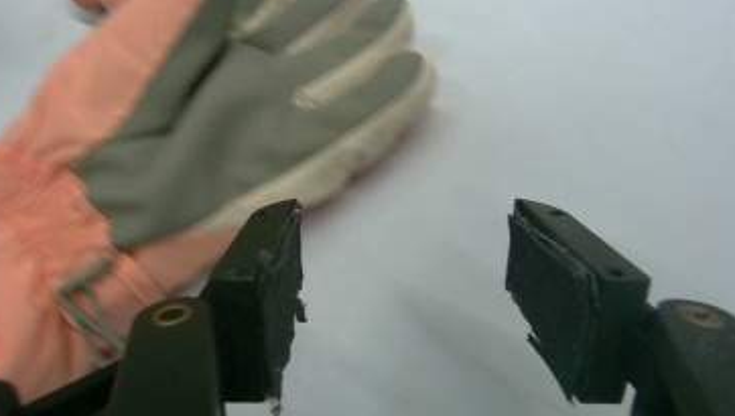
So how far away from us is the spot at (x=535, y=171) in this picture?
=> The estimated depth of the spot at (x=535, y=171) from the camera is 0.174 metres.
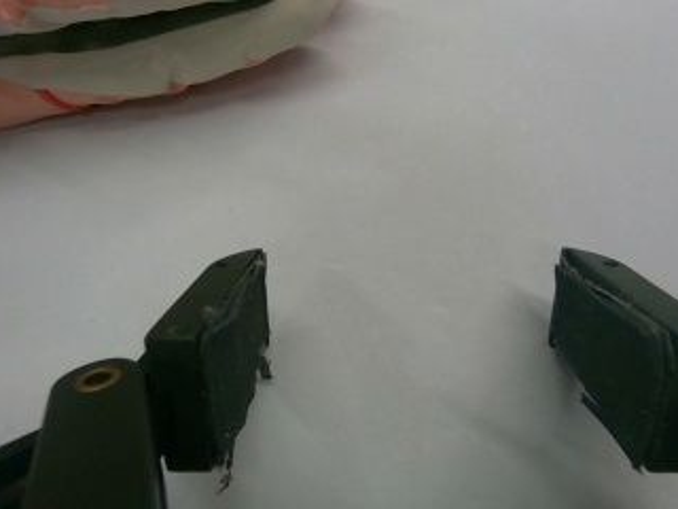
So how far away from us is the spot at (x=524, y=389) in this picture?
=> The estimated depth of the spot at (x=524, y=389) from the camera is 0.106 metres.
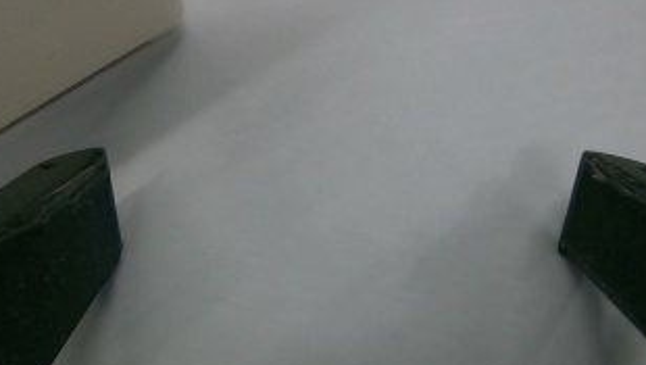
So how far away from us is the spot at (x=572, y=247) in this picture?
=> The estimated depth of the spot at (x=572, y=247) from the camera is 0.085 metres.
